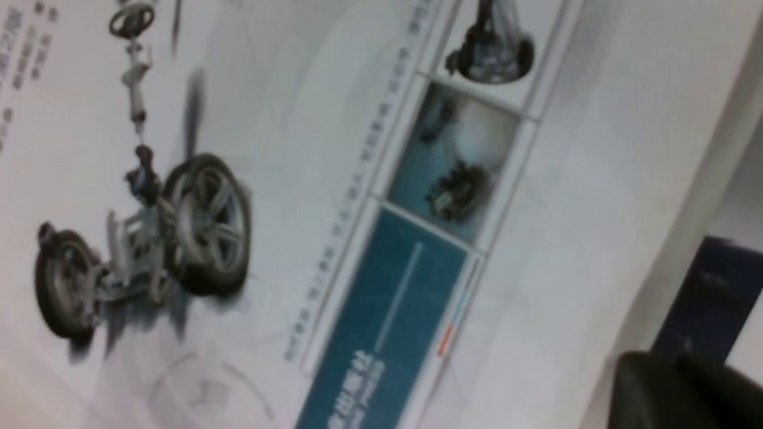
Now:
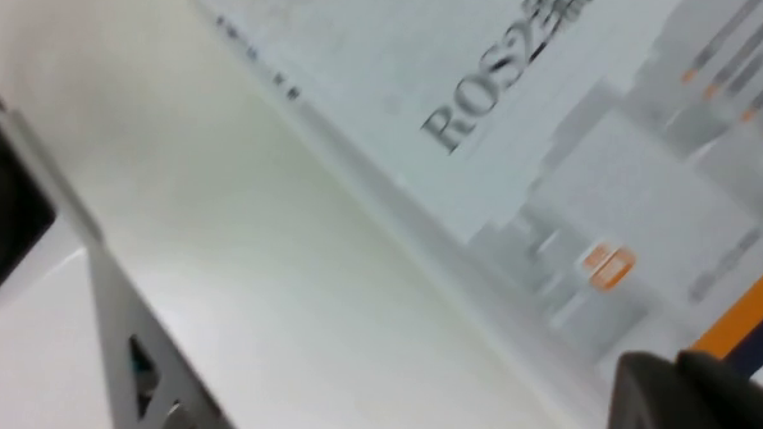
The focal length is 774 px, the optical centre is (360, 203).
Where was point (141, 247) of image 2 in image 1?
out of view
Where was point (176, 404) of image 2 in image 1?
out of view
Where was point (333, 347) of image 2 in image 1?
out of view
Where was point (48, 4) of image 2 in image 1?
out of view
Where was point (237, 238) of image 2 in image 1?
out of view
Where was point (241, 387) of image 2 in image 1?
out of view
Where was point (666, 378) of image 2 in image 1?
on the gripper
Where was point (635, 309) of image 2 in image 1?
out of view
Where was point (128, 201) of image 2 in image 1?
out of view
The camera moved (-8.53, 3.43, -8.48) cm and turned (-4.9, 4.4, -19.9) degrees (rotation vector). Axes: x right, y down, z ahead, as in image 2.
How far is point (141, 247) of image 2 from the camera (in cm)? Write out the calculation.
Same point in image 1: out of view, so can't triangulate
Estimated depth ≈ 40.7 cm
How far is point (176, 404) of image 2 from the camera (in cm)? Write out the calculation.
Same point in image 1: out of view, so can't triangulate
Estimated depth ≈ 42.4 cm
